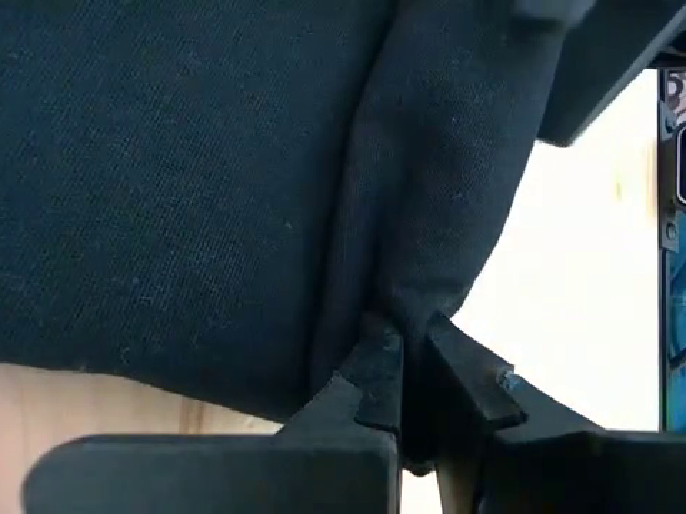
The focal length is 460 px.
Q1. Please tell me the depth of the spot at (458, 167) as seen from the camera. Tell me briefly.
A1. Estimated at 10.6 cm.

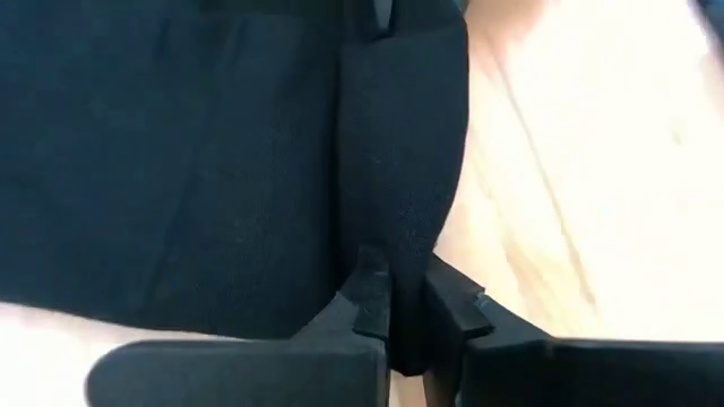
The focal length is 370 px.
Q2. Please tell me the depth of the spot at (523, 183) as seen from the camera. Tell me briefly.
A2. Estimated at 12.7 cm.

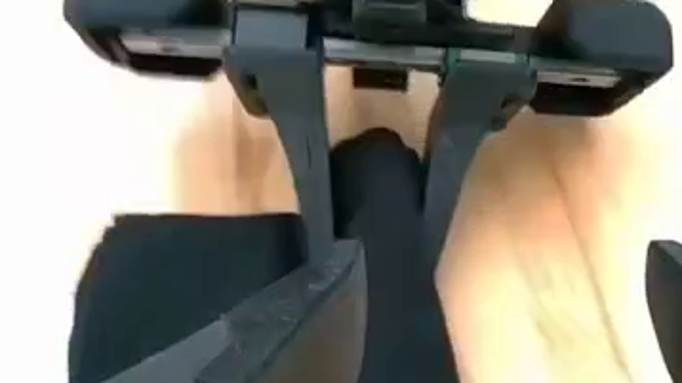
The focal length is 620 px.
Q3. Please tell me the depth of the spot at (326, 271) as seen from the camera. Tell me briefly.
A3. Estimated at 9.3 cm.

